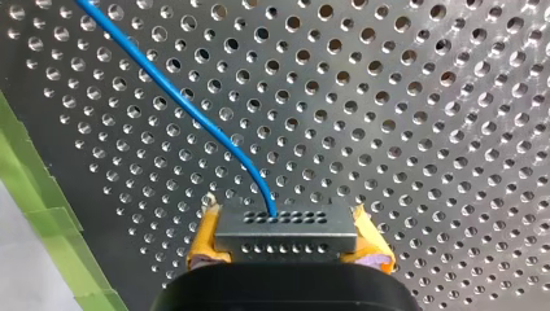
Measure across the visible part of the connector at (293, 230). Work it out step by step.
True span ≈ 4.1 cm
Edge pixels: (215, 230), (356, 230)
Span in the image = 356 - 215 = 141 px
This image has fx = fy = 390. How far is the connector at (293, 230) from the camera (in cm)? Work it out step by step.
Depth = focal length × true span / span in the image = 390 × 4.1 / 141 = 11.3 cm
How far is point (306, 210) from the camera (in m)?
0.122
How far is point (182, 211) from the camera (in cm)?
30.3
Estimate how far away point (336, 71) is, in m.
0.244
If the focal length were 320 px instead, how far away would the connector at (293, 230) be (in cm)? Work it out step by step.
Depth = focal length × true span / span in the image = 320 × 4.1 / 141 = 9.3 cm
